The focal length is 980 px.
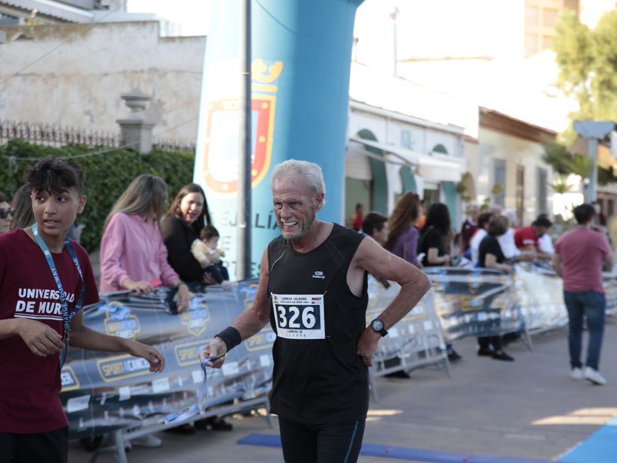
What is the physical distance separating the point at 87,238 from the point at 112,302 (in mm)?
9768

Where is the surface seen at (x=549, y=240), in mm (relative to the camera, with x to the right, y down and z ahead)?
(3780, 138, 15414)

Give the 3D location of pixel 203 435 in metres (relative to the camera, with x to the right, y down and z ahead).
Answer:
(-0.80, 1.56, 7.47)

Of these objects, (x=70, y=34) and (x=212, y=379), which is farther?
(x=70, y=34)

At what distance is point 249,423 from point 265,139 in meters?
3.31

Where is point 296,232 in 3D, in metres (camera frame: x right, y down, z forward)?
(-0.05, 0.01, 3.94)

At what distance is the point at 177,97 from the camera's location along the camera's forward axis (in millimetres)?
23292

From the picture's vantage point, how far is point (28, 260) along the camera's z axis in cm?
370

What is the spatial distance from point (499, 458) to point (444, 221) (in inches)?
194

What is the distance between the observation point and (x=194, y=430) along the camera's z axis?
747 centimetres

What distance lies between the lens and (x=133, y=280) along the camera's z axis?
7040 millimetres

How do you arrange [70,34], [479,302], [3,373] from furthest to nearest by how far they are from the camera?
[70,34] > [479,302] > [3,373]

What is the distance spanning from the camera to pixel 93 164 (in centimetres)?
1578

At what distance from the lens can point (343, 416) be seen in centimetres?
398

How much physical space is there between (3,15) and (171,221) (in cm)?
2185

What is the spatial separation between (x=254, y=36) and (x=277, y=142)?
44.5 inches

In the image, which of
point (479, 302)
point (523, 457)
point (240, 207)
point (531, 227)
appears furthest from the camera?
point (531, 227)

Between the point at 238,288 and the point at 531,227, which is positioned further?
the point at 531,227

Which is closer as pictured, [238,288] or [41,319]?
[41,319]

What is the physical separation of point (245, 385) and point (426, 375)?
3514 millimetres

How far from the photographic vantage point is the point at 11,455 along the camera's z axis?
12.0ft

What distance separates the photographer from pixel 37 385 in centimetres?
370

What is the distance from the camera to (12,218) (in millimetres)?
5753
